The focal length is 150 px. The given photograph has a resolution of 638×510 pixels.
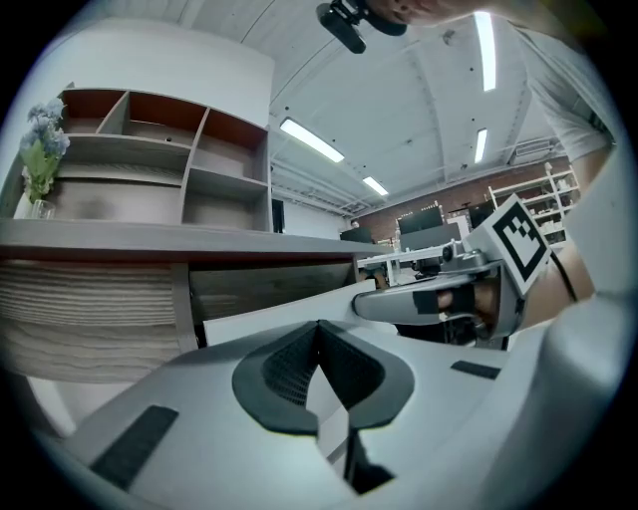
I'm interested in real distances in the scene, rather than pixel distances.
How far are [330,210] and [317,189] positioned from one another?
0.94m

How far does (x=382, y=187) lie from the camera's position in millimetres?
3443

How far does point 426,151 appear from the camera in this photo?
254.7 centimetres

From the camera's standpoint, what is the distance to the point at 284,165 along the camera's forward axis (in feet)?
8.44

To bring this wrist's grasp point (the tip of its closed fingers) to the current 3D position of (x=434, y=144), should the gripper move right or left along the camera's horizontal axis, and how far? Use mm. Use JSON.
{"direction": "right", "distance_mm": 2424}

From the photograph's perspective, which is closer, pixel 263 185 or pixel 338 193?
pixel 263 185

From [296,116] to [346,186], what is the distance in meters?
2.41

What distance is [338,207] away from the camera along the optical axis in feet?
15.26

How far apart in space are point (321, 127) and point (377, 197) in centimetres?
310.4

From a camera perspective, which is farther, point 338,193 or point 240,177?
point 338,193

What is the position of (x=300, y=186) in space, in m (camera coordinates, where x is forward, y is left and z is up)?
(3.675, 0.485, 1.732)

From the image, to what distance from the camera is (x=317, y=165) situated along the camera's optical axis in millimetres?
2903

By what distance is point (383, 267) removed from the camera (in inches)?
106.43

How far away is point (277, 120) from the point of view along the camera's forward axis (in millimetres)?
1709

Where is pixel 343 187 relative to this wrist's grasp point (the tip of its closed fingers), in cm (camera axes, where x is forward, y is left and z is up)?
(379.0, -65.1, 186.6)

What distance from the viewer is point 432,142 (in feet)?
7.42

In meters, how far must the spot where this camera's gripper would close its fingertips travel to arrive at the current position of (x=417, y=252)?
2.13

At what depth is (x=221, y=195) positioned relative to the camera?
0.46m

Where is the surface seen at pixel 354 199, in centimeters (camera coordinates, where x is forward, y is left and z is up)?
(438.3, -106.9, 165.3)

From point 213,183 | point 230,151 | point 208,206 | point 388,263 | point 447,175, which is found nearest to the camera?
point 213,183

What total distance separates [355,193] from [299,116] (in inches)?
115.39

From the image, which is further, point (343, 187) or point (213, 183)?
point (343, 187)

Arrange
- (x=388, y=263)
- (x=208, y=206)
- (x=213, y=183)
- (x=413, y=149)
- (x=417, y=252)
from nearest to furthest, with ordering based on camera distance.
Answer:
(x=213, y=183) < (x=208, y=206) < (x=417, y=252) < (x=388, y=263) < (x=413, y=149)

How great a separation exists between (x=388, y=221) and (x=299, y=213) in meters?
2.73

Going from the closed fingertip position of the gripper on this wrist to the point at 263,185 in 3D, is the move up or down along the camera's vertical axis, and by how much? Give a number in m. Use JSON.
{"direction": "up", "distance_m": 0.282}

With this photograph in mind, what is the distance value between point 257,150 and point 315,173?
9.697 ft

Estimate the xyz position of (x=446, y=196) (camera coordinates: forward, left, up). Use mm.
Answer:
(3427, -3652, 1646)
